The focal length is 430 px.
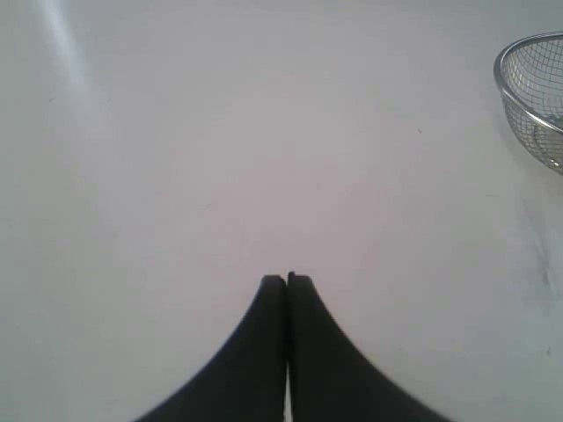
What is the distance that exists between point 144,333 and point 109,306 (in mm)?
30

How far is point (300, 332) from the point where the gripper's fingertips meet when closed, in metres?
0.033

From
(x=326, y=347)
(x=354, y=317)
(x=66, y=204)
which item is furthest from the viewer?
(x=66, y=204)

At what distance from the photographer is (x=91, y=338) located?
0.239 metres

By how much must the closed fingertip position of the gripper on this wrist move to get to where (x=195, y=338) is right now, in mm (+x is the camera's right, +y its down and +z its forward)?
(-48, 50, 121)

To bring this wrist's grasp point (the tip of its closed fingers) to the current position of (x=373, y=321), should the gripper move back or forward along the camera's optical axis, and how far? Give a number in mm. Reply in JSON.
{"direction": "forward", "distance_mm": 132}

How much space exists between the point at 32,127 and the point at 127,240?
0.599 feet

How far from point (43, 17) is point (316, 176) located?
0.475 metres

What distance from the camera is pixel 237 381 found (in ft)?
0.229

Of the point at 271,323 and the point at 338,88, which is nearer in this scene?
the point at 271,323

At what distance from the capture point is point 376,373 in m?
0.074

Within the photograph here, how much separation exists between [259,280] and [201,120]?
0.197 metres

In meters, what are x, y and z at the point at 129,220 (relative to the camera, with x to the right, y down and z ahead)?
(-0.107, 0.020, 0.310)

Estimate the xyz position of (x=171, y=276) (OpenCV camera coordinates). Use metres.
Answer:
(-0.068, 0.053, 0.273)

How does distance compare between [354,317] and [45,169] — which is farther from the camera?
[45,169]

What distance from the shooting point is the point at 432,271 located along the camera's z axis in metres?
0.281

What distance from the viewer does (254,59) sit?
511mm

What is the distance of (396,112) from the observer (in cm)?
42.7

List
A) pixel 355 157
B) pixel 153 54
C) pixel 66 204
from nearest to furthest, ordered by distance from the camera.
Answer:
pixel 66 204, pixel 355 157, pixel 153 54

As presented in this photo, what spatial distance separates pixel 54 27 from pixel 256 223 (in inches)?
17.42

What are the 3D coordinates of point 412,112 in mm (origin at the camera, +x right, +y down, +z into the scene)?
(130, -78, 427)

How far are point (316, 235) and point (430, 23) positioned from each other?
438mm

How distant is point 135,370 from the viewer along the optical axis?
8.92 inches

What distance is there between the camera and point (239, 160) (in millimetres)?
366

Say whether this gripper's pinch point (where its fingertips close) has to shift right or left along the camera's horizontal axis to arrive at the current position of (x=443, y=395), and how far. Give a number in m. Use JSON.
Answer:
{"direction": "right", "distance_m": 0.081}

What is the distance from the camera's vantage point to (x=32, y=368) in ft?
0.741
